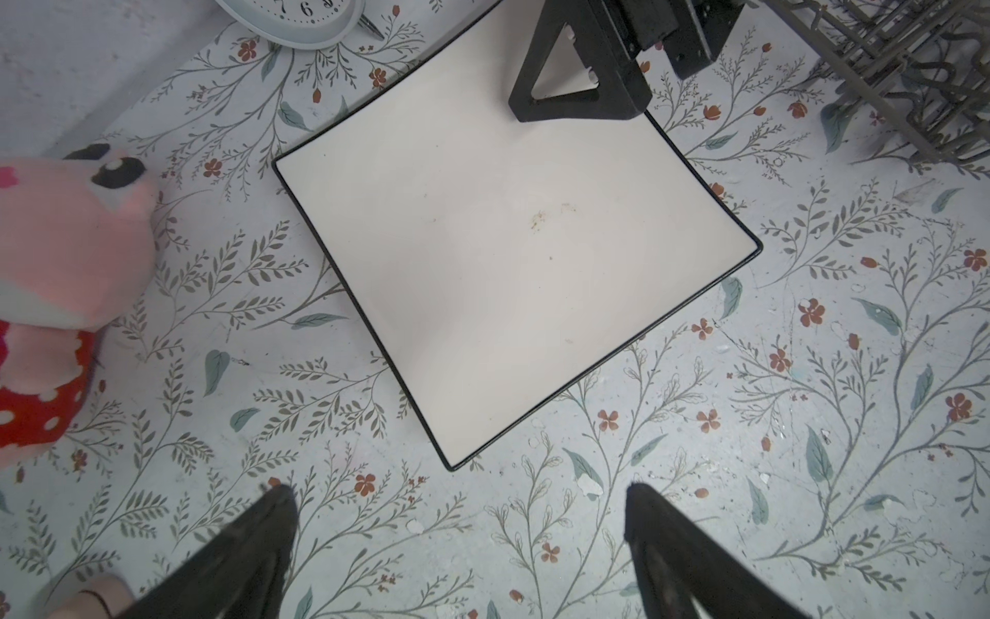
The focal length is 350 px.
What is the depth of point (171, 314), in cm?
25.8
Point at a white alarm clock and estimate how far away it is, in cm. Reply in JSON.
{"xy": [299, 21], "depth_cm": 24.2}
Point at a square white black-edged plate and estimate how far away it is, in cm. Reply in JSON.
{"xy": [509, 257], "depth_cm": 22.6}
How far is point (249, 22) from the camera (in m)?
0.236
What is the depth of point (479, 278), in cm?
22.6
